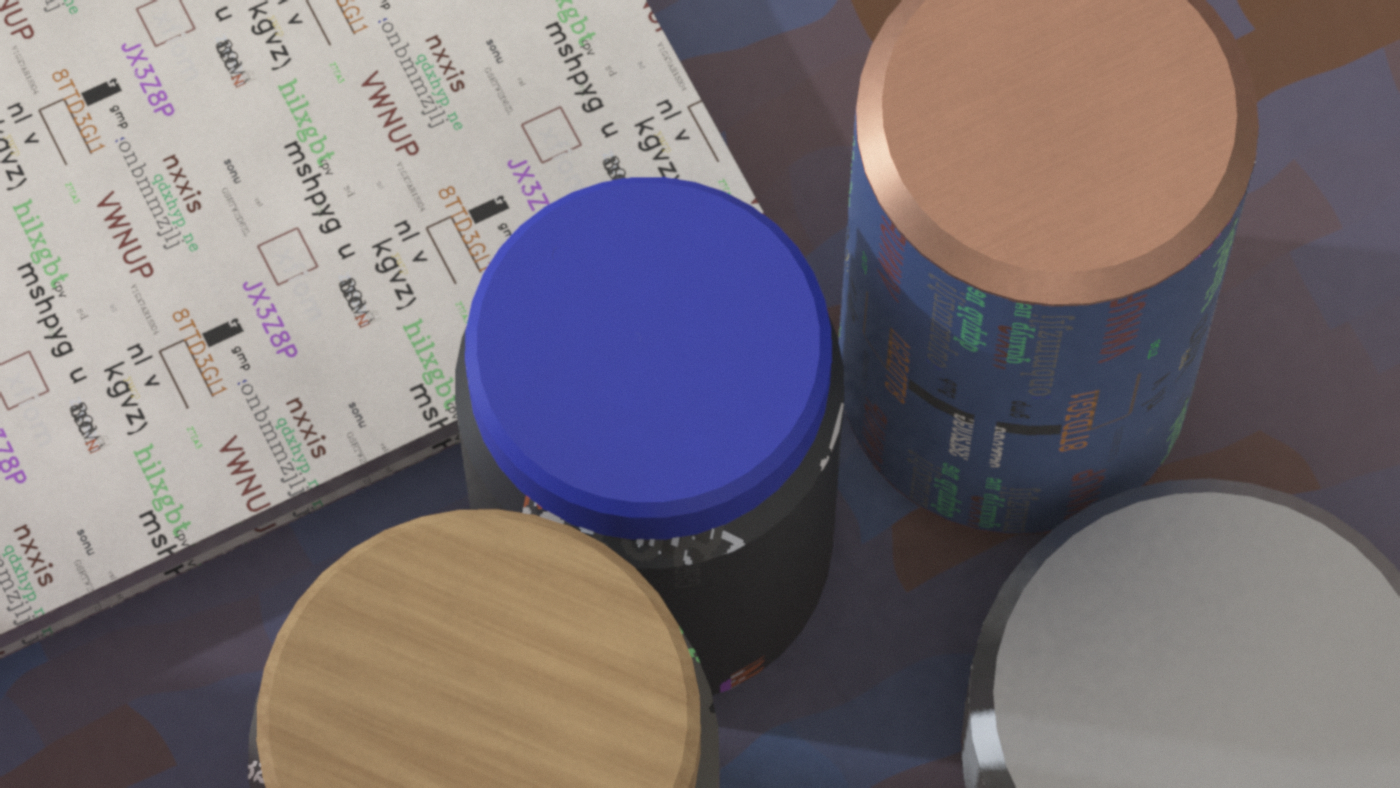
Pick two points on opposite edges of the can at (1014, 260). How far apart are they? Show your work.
Actual span: about 6.5 cm
Endpoints: (846, 248), (1223, 276)
Apparent span = sqrt((1223 - 846)^2 + (276 - 248)^2) = 378 px
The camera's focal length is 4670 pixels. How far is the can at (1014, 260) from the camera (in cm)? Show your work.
Depth = focal length * actual span / apparent span = 4670 * 6.5 / 378 = 80.3 cm
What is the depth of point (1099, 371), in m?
0.784
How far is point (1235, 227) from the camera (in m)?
0.773
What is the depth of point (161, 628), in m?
0.858
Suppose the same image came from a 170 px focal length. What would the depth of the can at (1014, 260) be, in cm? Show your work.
Depth = focal length * actual span / apparent span = 170 * 6.5 / 378 = 2.9 cm
